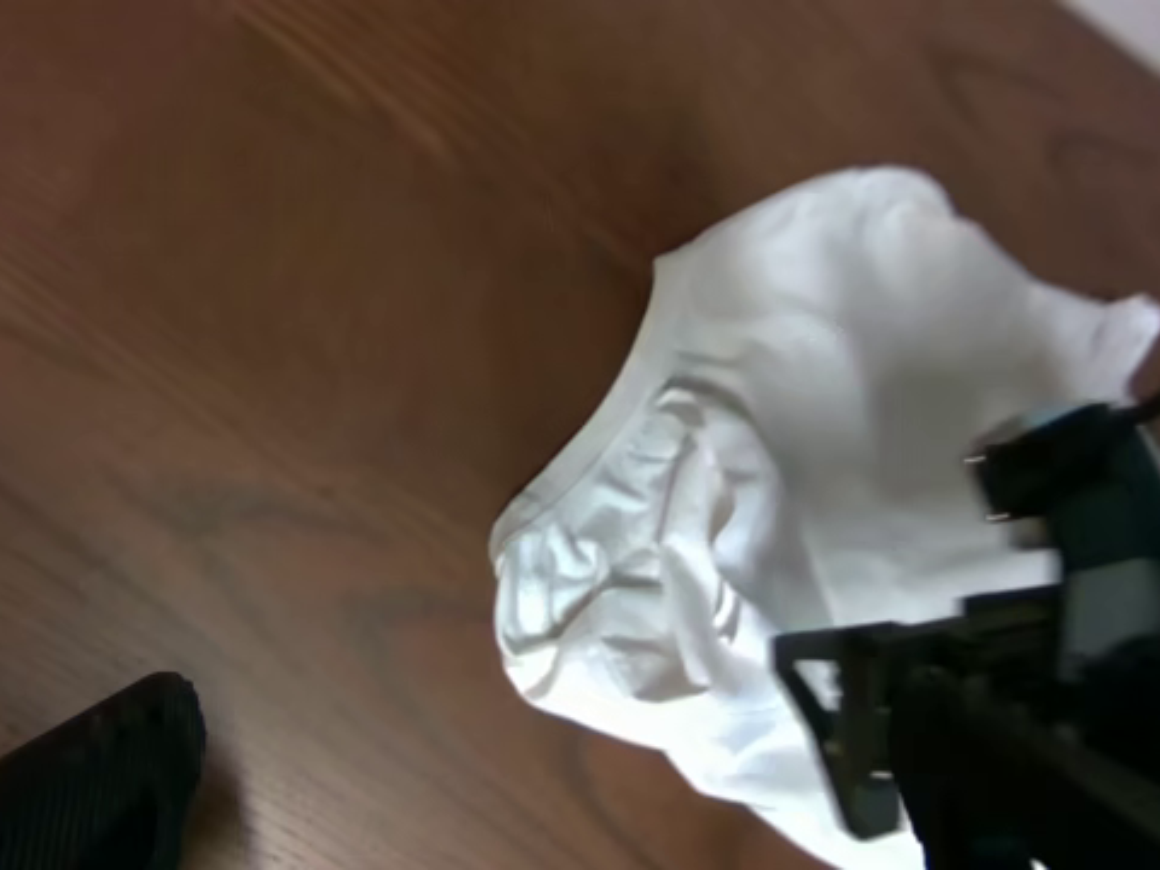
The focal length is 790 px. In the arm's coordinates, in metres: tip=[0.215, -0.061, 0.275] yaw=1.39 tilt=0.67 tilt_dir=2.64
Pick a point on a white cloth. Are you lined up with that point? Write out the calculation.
White cloth: pixel (750, 508)
Spot straight below the gripper: (398, 609)
Error right in the picture ≈ 0.157 m
Error up in the picture ≈ 0.049 m
Picture right, in the arm's axes = (cos(yaw), sin(yaw)) = (cos(1.39), sin(1.39)) = (0.180, 0.984)
Picture up, in the arm's axes = (-sin(yaw), cos(yaw)) = (-0.984, 0.180)
Move = error right · picture right + error up · picture up = 0.157 · (0.180, 0.984) + 0.049 · (-0.984, 0.180) = (-0.020, 0.163) m
New position = tip + move = (0.215, -0.061) + (-0.020, 0.163) = (0.195, 0.102) m
Distance to move = √((-0.020)² + 0.163²) = 0.164 m
Lined up (within 0.02 m)? 0.164 ≥ 0.02, so no
